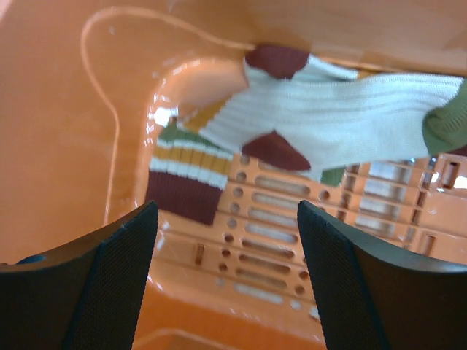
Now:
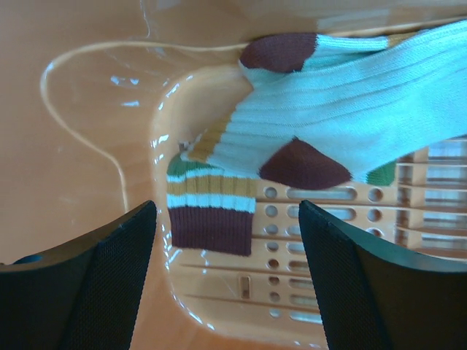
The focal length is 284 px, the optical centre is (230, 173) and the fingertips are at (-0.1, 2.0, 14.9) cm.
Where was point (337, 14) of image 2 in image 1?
[327, 44]
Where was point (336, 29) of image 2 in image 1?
[323, 54]
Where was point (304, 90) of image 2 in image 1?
[290, 95]
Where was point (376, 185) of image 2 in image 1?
[327, 185]
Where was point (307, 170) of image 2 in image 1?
[279, 155]
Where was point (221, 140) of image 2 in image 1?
[214, 119]
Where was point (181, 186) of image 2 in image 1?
[166, 151]
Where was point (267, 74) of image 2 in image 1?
[263, 76]
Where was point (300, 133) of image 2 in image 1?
[279, 127]
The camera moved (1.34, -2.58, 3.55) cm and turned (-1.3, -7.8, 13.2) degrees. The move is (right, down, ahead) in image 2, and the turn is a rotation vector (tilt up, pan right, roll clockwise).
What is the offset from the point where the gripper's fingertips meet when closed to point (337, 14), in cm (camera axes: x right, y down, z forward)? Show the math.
Same point in image 1: (327, 44)
Lens distortion: small
Without the rotation = (327, 44) rotated by (1.3, 7.8, -13.2) degrees = (338, 5)
Parallax in y = 5 - 14 = -9 px, too small to triangulate
Estimated depth ~ 14.1 cm
Right of the camera = (x - centre x) * depth / focal length = (337 - 230) * 14.1 / 284 = 5.3 cm
Down from the camera = (y - centre y) * depth / focal length = (14 - 173) * 14.1 / 284 = -7.9 cm
From the fingertips = (right, down, depth) - fingertips = (5.3, -7.9, 14.1) - (-0.1, 2.0, 14.9) = (5.4, -9.9, -0.8) cm
Is that point where the fingertips would close? no
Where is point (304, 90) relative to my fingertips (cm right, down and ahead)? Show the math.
Same point in image 1: (290, 95)
Lens distortion: small
Without the rotation = (290, 95) rotated by (1.3, 7.8, -13.2) degrees = (311, 69)
Parallax in y = 69 - 90 = -21 px
Pixels from centre = 69 - 173 = -104 px
Depth = (focal length * move down - pixels from centre * move ahead) / parallax = (284 * (-2.58) - (-104) * 3.55) / (-21) = (-732.72 - (-369.2)) / (-21) = -363.52 / (-21) = 17.3 cm
Right of the camera = (x - centre x) * depth / focal length = (304 - 230) * 17.3 / 284 = 4.5 cm
Down from the camera = (y - centre y) * depth / focal length = (90 - 173) * 17.3 / 284 = -5.1 cm
From the fingertips = (right, down, depth) - fingertips = (4.5, -5.1, 17.3) - (-0.1, 2.0, 14.9) = (4.6, -7.1, 2.4) cm
Is that point where the fingertips would close? no
